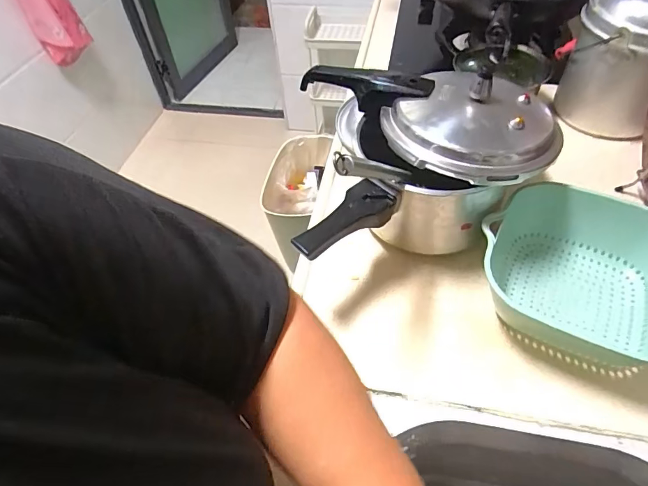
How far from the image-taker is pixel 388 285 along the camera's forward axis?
22.28 inches

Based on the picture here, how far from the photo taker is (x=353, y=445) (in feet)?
0.941

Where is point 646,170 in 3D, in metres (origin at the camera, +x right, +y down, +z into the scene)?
(0.483, -0.109, 0.621)

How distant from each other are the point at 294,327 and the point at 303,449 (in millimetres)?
81

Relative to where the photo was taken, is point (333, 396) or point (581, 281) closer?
point (333, 396)

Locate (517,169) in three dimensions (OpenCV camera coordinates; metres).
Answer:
(0.218, -0.083, 0.468)

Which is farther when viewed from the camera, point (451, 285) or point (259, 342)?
point (451, 285)

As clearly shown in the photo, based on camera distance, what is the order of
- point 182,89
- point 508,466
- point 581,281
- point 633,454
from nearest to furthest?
point 633,454, point 508,466, point 581,281, point 182,89

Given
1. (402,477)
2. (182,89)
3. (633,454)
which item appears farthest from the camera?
(182,89)

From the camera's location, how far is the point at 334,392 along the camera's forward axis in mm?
297

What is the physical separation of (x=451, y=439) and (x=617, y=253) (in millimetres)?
342

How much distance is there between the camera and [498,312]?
524 mm

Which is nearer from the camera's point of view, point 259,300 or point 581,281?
point 259,300

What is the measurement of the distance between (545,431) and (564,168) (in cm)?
45.9

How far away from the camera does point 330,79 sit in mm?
585

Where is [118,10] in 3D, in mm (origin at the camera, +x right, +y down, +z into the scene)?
(-911, -1036, 1861)

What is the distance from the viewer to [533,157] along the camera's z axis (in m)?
0.476

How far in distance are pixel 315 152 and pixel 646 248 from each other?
2.266ft

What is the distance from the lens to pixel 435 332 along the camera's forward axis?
0.521 meters

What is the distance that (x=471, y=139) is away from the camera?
1.604 feet

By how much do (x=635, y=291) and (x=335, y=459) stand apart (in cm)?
48.7

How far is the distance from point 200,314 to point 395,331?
1.059ft

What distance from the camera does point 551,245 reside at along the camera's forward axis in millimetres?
595
